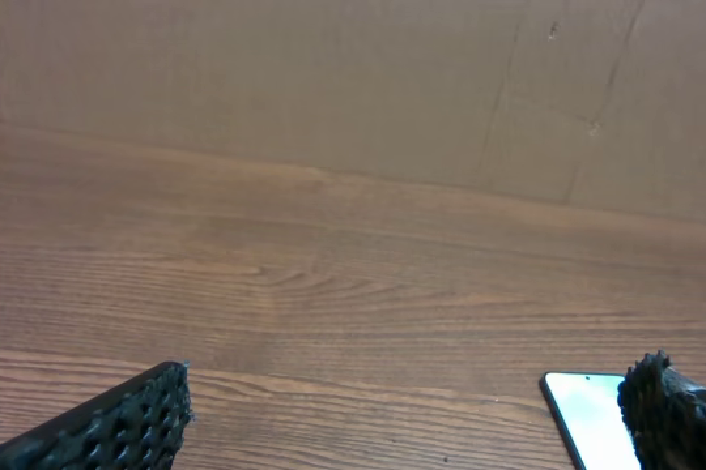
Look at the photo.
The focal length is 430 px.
Measured at the fingertips, my distance to the phone @ (581, 392) is 27.3 cm.
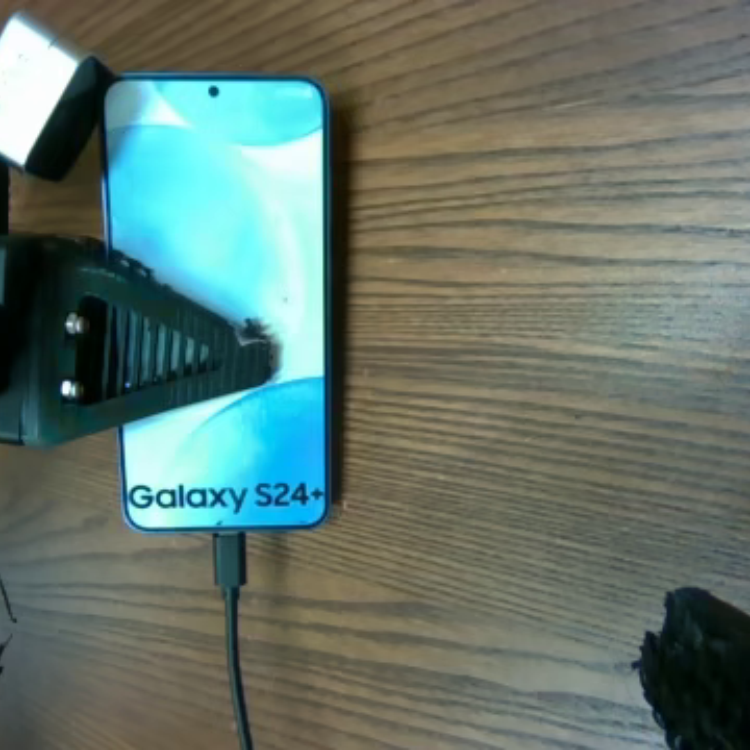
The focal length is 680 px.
Measured at the fingertips, my distance to the phone @ (213, 148) is 18.0 cm.
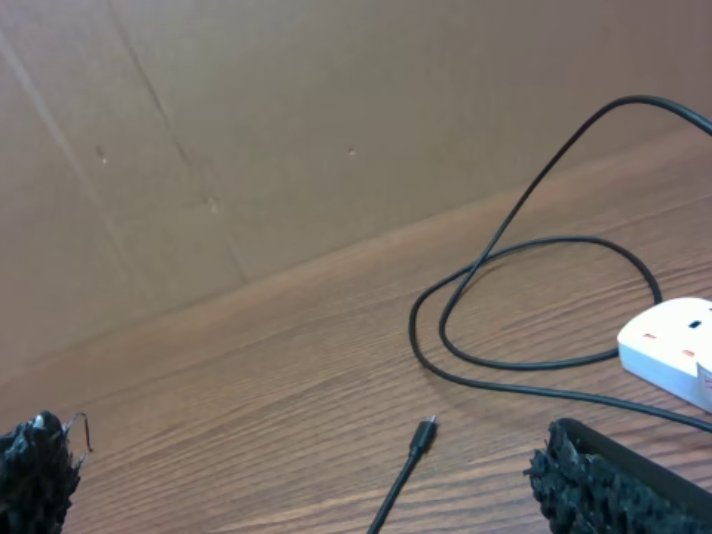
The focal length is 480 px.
Measured at the fingertips, my distance to the white adapter @ (709, 350) is 25.8 cm.
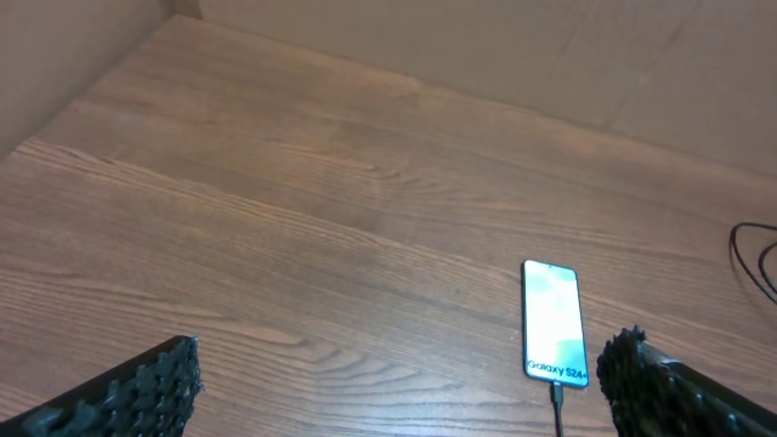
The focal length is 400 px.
Measured at the fingertips, my distance to the phone @ (554, 340) is 44.8 cm.
